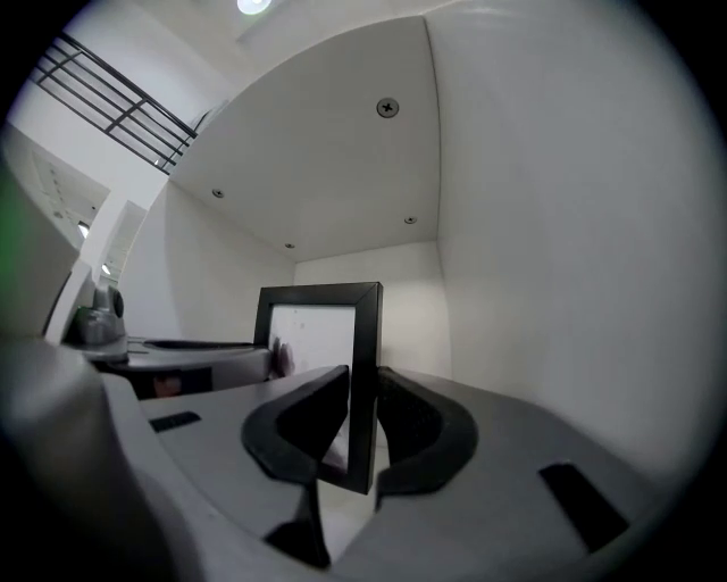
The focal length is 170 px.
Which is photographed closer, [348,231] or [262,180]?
[262,180]

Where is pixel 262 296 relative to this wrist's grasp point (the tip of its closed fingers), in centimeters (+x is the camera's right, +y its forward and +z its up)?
(-8.6, 3.9, 4.5)

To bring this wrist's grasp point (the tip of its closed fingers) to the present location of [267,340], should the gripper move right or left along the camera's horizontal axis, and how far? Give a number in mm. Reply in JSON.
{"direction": "left", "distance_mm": 80}

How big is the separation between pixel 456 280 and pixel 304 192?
0.565 ft

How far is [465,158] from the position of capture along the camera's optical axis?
0.073m

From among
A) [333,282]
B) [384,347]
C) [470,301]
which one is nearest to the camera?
[470,301]

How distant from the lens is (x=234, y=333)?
0.184 m

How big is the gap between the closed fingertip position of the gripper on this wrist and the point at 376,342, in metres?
0.024

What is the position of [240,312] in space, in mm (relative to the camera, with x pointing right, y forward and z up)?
(-161, 196, -33)

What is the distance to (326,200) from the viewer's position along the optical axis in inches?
6.66

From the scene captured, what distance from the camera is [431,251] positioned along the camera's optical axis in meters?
0.235

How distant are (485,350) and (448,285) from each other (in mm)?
116

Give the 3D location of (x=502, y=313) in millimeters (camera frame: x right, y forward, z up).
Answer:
(62, 64, -12)

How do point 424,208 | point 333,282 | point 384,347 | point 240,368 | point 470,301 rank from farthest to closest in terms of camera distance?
1. point 333,282
2. point 384,347
3. point 424,208
4. point 470,301
5. point 240,368

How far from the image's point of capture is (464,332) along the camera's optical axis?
136 mm

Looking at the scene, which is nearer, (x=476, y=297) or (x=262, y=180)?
(x=476, y=297)

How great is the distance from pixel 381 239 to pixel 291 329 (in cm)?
16.8

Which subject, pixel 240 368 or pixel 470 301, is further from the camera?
pixel 470 301

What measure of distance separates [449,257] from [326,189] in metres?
0.145

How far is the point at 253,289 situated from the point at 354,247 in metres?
0.161

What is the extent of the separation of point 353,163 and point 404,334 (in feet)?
0.650

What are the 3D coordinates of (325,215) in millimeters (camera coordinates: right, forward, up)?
(-45, 192, 85)

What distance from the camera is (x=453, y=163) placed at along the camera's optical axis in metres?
0.093

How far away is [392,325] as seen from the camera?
0.223 metres

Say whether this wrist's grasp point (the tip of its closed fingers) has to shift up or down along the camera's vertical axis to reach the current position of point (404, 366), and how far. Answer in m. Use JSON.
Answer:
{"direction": "down", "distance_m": 0.046}

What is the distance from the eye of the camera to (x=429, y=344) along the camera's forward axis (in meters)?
0.201

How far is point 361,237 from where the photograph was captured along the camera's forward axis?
0.234 metres
